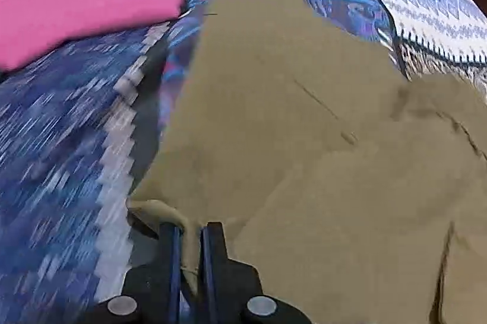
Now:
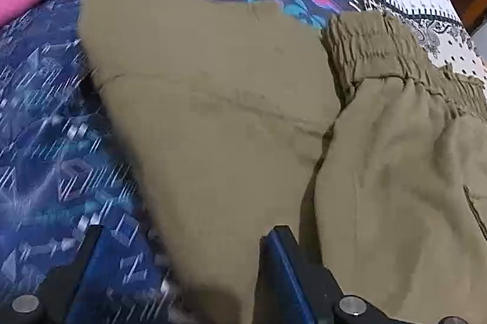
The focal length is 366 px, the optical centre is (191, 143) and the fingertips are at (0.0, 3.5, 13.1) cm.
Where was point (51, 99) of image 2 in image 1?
[45, 147]
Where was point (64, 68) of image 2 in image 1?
[61, 118]
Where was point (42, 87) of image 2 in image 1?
[41, 134]
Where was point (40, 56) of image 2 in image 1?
[43, 103]
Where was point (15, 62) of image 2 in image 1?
[25, 104]
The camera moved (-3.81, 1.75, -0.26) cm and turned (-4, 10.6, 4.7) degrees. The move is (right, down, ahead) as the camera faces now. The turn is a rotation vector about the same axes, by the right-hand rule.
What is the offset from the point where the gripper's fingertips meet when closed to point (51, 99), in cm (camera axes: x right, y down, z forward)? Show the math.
In image 1: (45, 147)
Lens distortion: small
Corrected for the turn = (45, 147) rotated by (4, -10.6, -4.7) degrees = (-41, 137)
Disparity in x = -41 - 51 = -92 px
Pixels from centre = -41 - 191 = -232 px
Depth = (focal length * move right - pixels from centre * move ahead) / disparity = (366 * (-3.81) - (-232) * (-0.26)) / (-92) = (-1394.46 - 60.32) / (-92) = -1454.78 / (-92) = 15.8 cm
Right of the camera ≈ -6.4 cm
Down from the camera ≈ -2.0 cm
From the fingertips = (right, down, depth) - fingertips = (-6.4, -2.0, 15.8) - (0.0, 3.5, 13.1) = (-6.4, -5.5, 2.7) cm
If I closed now, would that point be between the fingertips? no
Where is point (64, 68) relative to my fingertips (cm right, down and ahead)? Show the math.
In image 1: (61, 118)
Lens distortion: small
Corrected for the turn = (61, 118) rotated by (4, -10.6, -4.7) degrees = (-26, 103)
Disparity in x = -26 - 64 = -90 px
Pixels from centre = -26 - 191 = -217 px
Depth = (focal length * move right - pixels from centre * move ahead) / disparity = (366 * (-3.81) - (-217) * (-0.26)) / (-90) = (-1394.46 - 56.42) / (-90) = -1450.88 / (-90) = 16.1 cm
Right of the camera ≈ -5.9 cm
Down from the camera ≈ -3.5 cm
From the fingertips = (right, down, depth) - fingertips = (-5.9, -3.5, 16.1) - (0.0, 3.5, 13.1) = (-5.9, -7.0, 3.0) cm
If I closed now, would that point be between the fingertips? no
